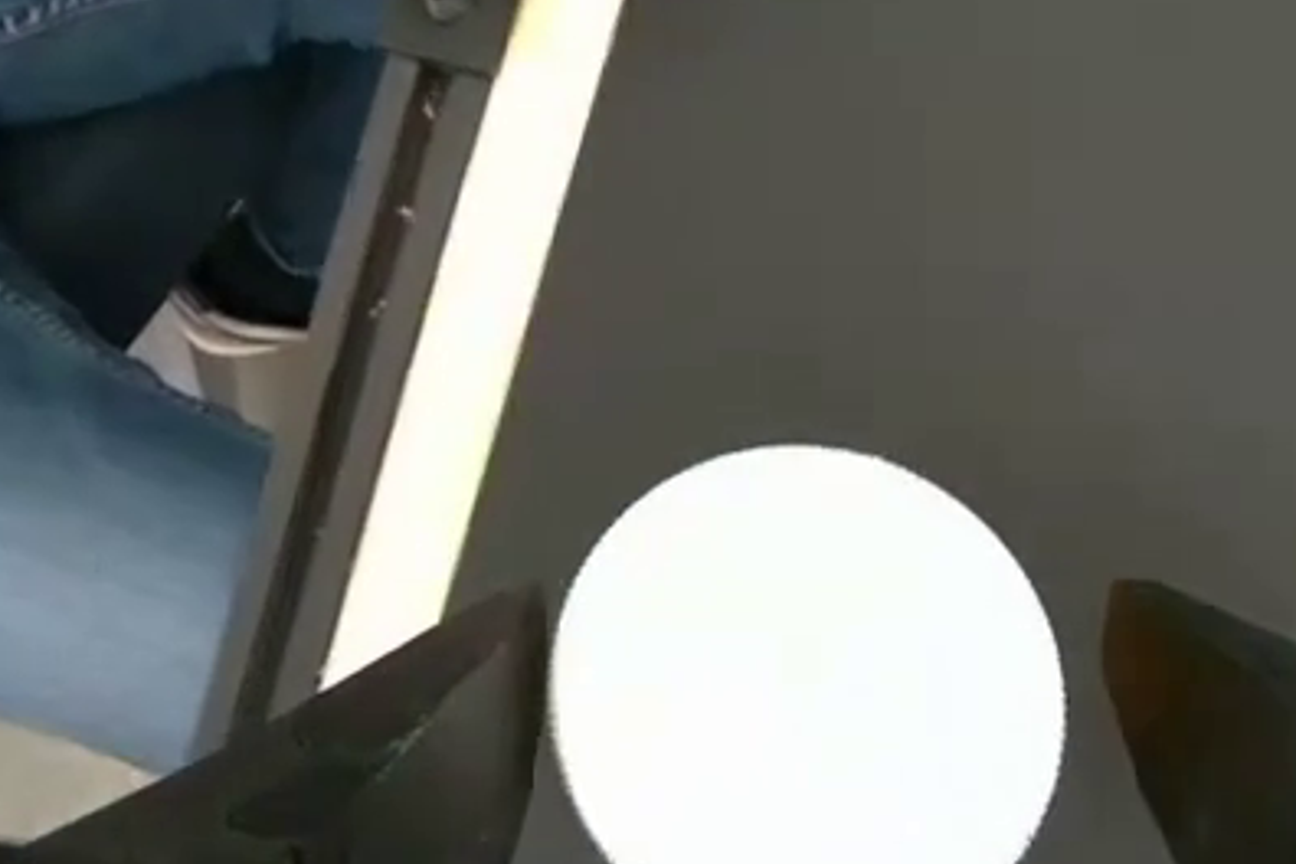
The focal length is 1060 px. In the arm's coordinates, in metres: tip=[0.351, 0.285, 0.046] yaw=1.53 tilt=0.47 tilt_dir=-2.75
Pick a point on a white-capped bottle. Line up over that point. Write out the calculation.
White-capped bottle: at (810, 688)
Spot straight below the gripper: (827, 620)
Offset right in the picture ≈ 0.000 m
Offset up in the picture ≈ -0.005 m
Picture right, in the arm's axes = (cos(yaw), sin(yaw)) = (cos(1.53), sin(1.53)) = (0.041, 0.999)
Picture up, in the arm's axes = (-sin(yaw), cos(yaw)) = (-0.999, 0.041)
Move = offset right * picture right + offset up * picture up = 0.000 * (0.041, 0.999) + (-0.005) * (-0.999, 0.041) = (0.005, 0.000) m
Target = tip + move = (0.351, 0.285) + (0.005, 0.000) = (0.356, 0.285) m
Length of the move = sqrt(0.005^2 + 0.000^2) = 0.005 m
Lined up to begin with (within 0.02 m)? 0.005 < 0.02, so yes
